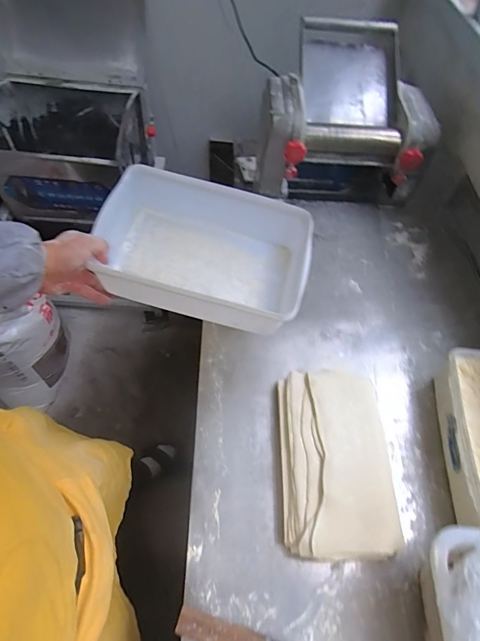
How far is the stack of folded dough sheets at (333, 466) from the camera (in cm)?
57.7
